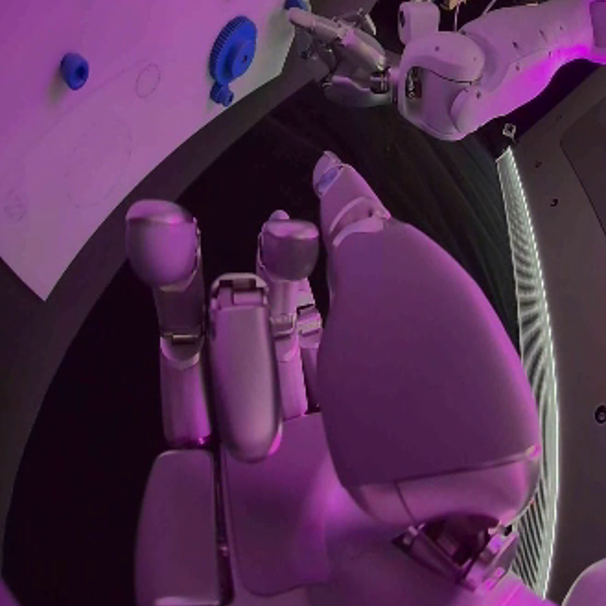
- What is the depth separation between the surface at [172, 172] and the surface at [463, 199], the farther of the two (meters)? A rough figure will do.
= 1.03
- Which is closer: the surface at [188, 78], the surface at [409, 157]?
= surface at [188, 78]
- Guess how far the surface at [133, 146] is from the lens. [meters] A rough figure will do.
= 0.17
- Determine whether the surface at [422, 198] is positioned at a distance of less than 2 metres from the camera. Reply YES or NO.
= YES.
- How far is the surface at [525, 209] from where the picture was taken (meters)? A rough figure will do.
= 1.51
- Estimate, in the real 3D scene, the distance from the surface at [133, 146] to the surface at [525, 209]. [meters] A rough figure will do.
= 2.53
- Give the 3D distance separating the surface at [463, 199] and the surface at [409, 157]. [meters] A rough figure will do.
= 0.50
